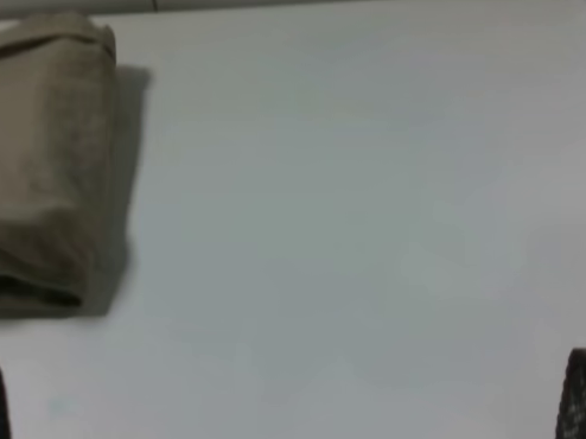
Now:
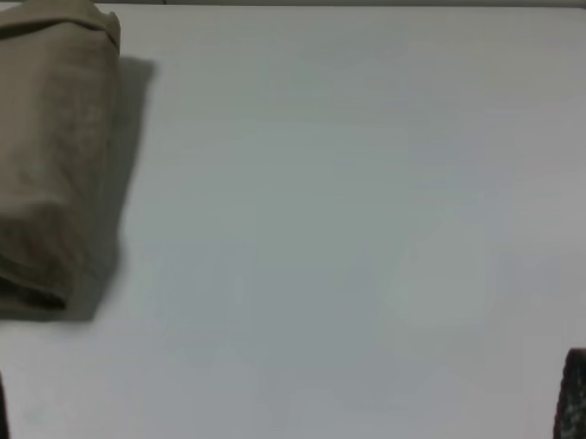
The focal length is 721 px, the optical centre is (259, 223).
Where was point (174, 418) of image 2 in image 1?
[189, 399]
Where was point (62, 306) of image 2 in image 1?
[78, 303]
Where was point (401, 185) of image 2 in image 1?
[391, 170]
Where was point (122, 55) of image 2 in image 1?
[119, 64]
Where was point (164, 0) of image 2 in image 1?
[155, 8]
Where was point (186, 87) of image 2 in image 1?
[182, 90]
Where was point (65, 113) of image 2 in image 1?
[69, 123]
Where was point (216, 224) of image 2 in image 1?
[217, 218]
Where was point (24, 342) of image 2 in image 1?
[44, 339]
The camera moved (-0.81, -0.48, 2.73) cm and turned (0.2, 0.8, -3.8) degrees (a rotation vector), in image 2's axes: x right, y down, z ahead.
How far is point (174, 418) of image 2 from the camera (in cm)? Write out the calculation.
Match in image 1: (189, 399)
Lens distortion: small
Without the rotation = (189, 399) rotated by (-0.2, -0.8, 3.8) degrees = (167, 397)
Parallax in y = 397 − 418 = -21 px
Pixels from centre = 397 − 223 = 174 px
Depth = (focal length × move down − pixels from centre × move ahead) / parallax = (721 × (-0.48) − 174 × 2.73) / (-21) = (-346.08 − 475.02) / (-21) = -821.1 / (-21) = 39.1 cm
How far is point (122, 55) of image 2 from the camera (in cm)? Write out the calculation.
Match in image 1: (119, 64)
Lens distortion: small
Without the rotation = (119, 64) rotated by (-0.2, -0.8, 3.8) degrees = (119, 57)
Parallax in x = 119 − 122 = -3 px, too small to triangulate
Estimated depth ≈ 61.0 cm
